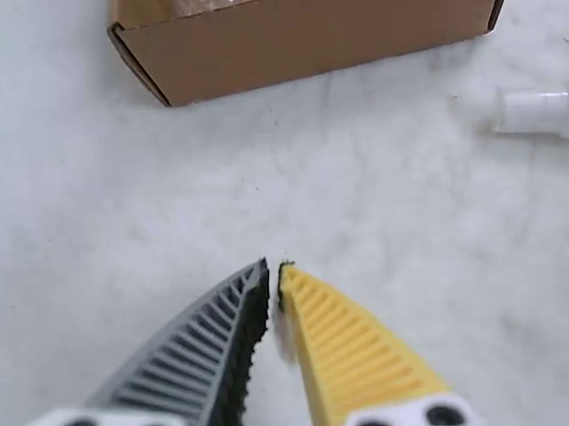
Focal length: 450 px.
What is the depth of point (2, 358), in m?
0.180
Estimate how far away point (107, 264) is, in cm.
19.0
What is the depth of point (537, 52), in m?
0.200
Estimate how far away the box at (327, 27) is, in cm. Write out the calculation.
Real size ~ 16.4 cm
Opposite edges: (108, 27), (493, 27)
Size in pixels = 493 - 108 = 385 px
Distance from the camera = focal length * real size / size in pixels = 450 * 16.4 / 385 = 19.2 cm
